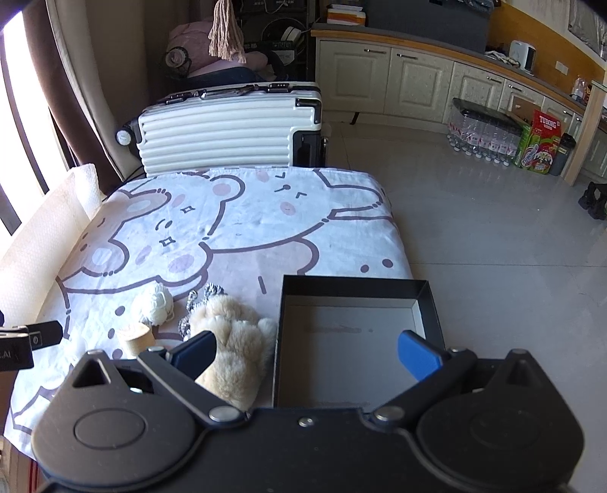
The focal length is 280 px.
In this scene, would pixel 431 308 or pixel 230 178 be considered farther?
pixel 230 178

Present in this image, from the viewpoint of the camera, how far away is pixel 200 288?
0.428m

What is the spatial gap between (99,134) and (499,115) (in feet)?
5.552

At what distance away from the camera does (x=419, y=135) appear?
1306 mm

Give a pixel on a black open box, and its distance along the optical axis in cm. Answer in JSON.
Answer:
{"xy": [353, 338], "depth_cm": 37.5}

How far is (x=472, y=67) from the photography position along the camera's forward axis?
1035mm

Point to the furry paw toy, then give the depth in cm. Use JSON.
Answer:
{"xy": [231, 341], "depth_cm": 29.9}

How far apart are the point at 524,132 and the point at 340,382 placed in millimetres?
1535

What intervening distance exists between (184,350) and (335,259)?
391mm

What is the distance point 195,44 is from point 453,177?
1084 mm

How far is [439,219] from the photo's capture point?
837mm

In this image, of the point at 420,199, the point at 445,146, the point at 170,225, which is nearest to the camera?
the point at 170,225

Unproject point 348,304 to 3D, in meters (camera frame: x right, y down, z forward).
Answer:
(0.057, 0.060, 0.403)

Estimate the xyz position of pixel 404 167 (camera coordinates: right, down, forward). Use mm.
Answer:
(390, -392, 1064)

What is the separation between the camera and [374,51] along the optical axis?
1.060 meters

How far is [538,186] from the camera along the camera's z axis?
107.7cm

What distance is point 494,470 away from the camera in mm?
33

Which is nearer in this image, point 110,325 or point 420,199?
point 110,325

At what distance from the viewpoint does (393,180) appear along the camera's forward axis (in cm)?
98.5
